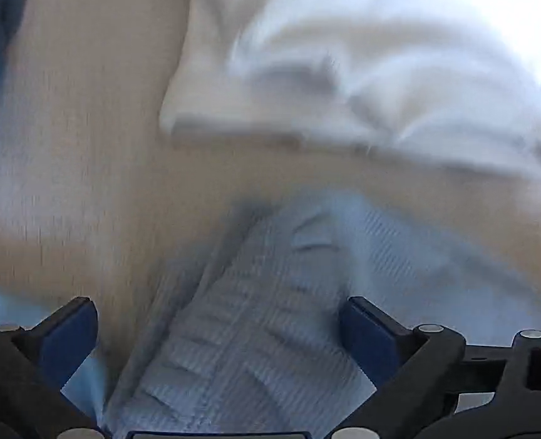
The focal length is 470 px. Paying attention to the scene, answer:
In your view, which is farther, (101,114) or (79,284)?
(101,114)

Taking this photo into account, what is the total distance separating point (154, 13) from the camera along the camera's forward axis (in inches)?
10.71

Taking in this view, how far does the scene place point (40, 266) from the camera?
0.596 ft

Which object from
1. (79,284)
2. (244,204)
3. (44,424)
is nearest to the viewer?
(44,424)

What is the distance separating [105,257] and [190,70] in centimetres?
10.3

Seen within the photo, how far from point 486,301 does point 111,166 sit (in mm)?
183

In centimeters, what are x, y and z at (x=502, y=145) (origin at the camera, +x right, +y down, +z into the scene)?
(14.8, -4.4, 27.0)

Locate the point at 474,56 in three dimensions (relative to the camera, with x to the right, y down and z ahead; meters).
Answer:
(0.125, -0.095, 0.252)

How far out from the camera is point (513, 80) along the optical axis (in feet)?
0.857

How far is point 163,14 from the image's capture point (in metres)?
0.273

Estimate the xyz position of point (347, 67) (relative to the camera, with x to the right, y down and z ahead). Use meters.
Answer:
(0.038, -0.073, 0.219)

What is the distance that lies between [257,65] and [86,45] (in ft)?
0.341

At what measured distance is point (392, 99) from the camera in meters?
0.225

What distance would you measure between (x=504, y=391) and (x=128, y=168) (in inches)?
7.38

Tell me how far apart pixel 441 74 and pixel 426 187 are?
65mm

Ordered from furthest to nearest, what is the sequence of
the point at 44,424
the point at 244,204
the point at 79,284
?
1. the point at 244,204
2. the point at 79,284
3. the point at 44,424

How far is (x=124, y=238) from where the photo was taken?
199mm

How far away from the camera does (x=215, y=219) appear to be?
0.216 m

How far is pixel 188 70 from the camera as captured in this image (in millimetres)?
228

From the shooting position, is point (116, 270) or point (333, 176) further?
point (333, 176)

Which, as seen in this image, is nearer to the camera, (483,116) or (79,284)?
(79,284)

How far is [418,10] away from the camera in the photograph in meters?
0.249

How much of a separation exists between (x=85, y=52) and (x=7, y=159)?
0.268 ft
